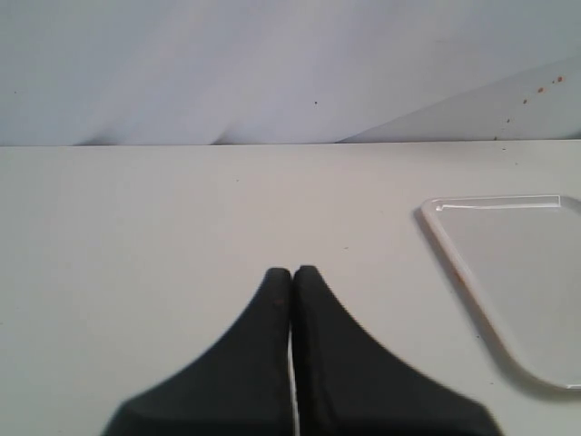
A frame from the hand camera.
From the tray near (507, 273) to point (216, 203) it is 313 mm.
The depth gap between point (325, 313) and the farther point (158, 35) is 500 mm.
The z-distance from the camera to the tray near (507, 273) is 402 mm.
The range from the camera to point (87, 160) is 640 mm.
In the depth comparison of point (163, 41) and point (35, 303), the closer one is point (35, 303).
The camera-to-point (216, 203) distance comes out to 526 mm.
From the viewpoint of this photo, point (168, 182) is 576 mm away.
